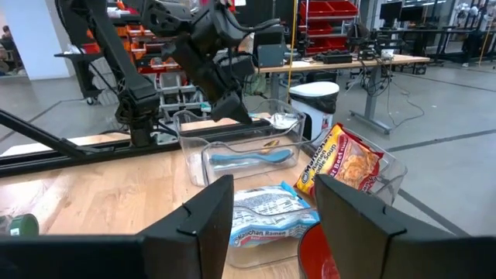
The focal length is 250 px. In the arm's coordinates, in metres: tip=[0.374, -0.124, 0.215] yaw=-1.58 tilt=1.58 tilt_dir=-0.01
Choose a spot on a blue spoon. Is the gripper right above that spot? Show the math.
Blue spoon: at (276, 157)
Going straight down, the gripper lands: below the image
Error right in the image ≈ 0.037 m
Error up in the image ≈ 0.375 m
Image right, in the arm's axes = (cos(yaw), sin(yaw)) = (cos(-1.58), sin(-1.58)) = (-0.009, -1.000)
Image up, in the arm's axes = (-sin(yaw), cos(yaw)) = (1.000, -0.009)
Move = error right * image right + error up * image up = 0.037 * (-0.009, -1.000) + 0.375 * (1.000, -0.009) = (0.375, -0.040) m
Target = tip + move = (0.374, -0.124) + (0.375, -0.040) = (0.749, -0.164) m
Length of the move = sqrt(0.375^2 + (-0.040)^2) = 0.377 m
Lined up (within 0.02 m)? 0.377 >= 0.02, so no
